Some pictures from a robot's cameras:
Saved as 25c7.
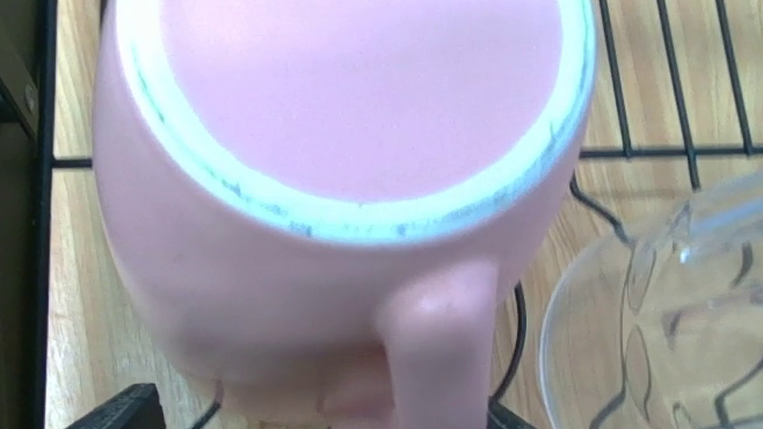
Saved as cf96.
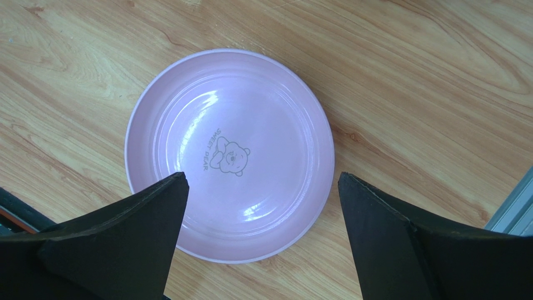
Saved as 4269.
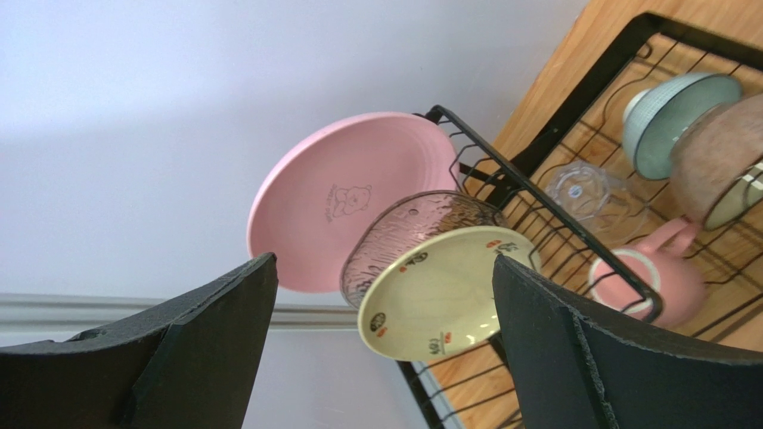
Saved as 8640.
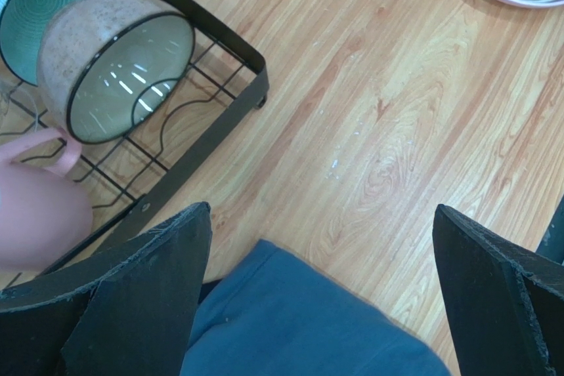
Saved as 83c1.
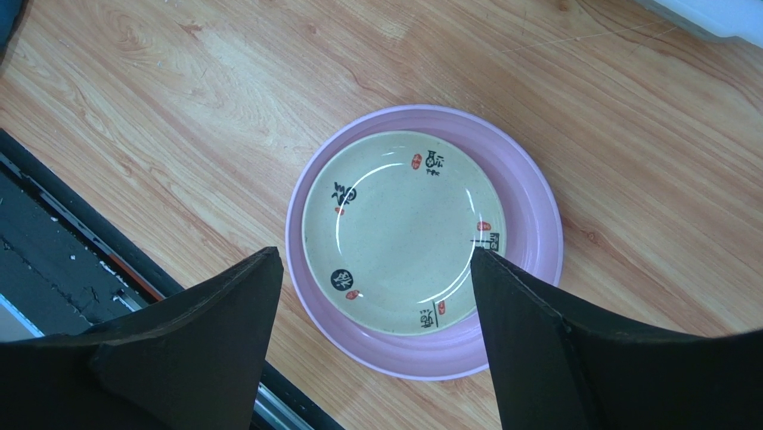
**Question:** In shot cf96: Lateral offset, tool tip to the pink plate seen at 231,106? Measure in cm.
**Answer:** left by 3.0 centimetres

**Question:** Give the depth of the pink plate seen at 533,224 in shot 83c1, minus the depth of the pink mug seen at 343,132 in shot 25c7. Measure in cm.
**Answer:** 18.2 centimetres

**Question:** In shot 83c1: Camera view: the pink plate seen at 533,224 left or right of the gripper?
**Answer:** right

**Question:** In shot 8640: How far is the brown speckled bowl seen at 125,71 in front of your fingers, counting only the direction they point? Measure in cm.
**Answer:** approx. 20.1 centimetres

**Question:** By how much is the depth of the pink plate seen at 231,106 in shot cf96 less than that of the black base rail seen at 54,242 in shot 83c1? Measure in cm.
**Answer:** 13.2 centimetres

